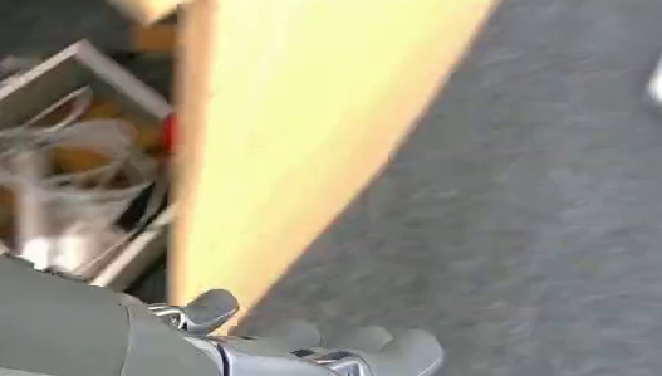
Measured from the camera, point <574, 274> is 1076 mm away.
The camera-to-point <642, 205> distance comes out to 1222 mm.
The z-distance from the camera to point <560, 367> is 963 mm.
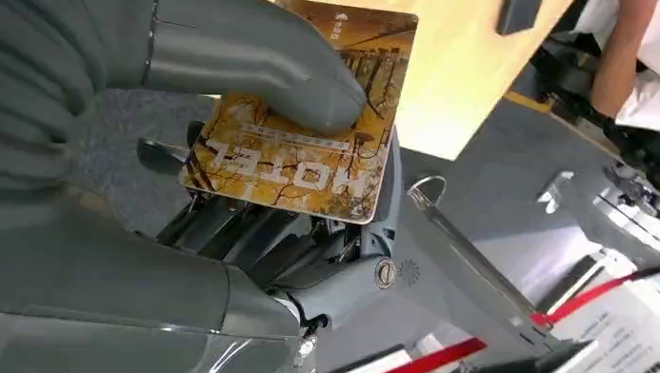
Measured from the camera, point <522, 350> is 1126 mm away.
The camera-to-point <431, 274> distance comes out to 1360 mm.
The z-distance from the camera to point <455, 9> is 411 mm.
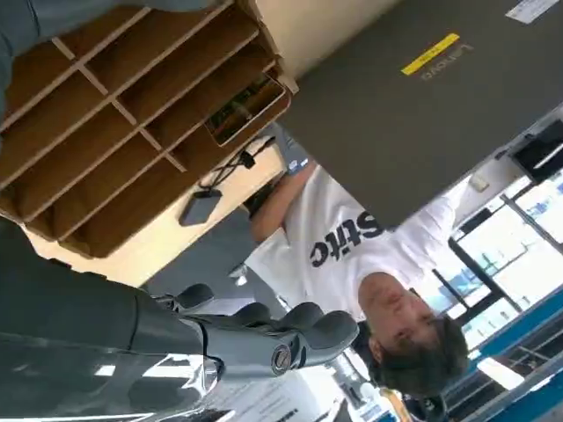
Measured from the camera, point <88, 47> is 197 mm away.
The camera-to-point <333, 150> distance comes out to 420 mm.
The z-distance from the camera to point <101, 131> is 243 mm.
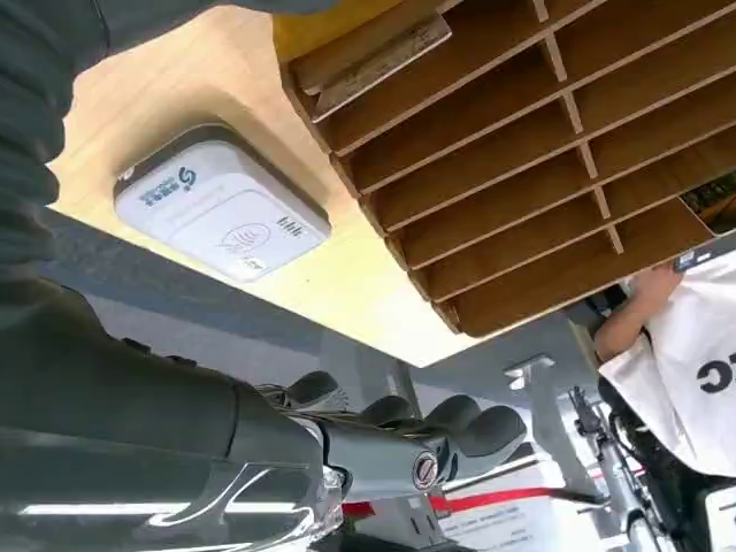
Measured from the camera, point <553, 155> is 236 mm away.
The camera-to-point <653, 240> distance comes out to 249 mm.
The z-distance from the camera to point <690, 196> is 224 mm.
